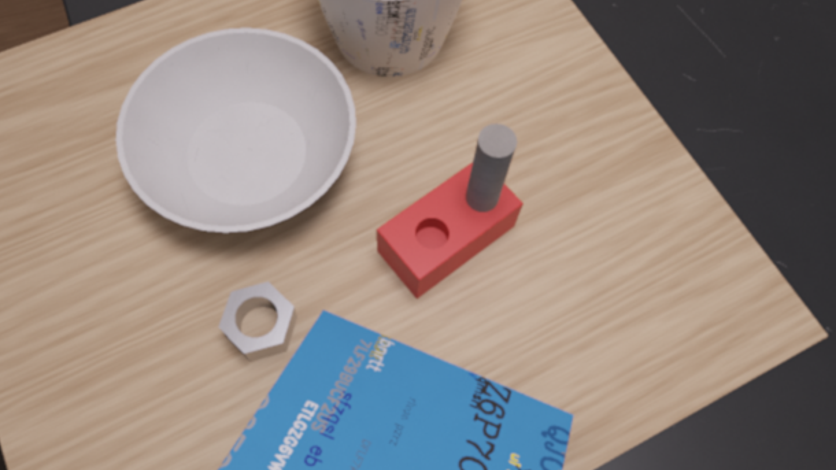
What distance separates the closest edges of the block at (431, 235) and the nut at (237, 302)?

5 centimetres.

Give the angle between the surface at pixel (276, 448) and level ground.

29°.

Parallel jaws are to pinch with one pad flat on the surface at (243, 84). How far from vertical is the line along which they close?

40°.

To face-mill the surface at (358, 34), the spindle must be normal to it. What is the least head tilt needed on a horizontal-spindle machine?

9°.

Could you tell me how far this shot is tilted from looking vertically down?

24°.

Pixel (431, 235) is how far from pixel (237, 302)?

10 centimetres.

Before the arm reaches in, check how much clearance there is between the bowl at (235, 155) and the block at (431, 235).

3 centimetres.

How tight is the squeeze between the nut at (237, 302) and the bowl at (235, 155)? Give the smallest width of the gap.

3 centimetres.

